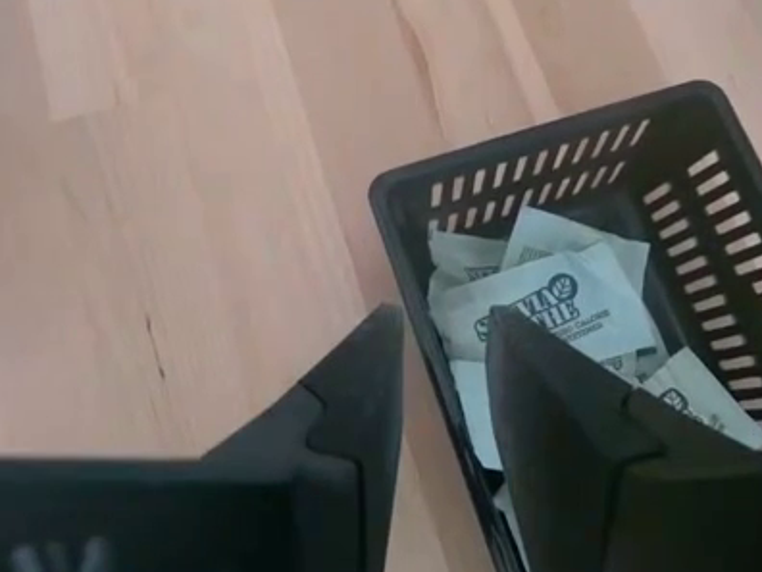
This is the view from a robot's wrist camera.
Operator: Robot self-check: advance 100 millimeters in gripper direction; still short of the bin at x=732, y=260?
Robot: No.
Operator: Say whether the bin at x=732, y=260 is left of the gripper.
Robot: No.
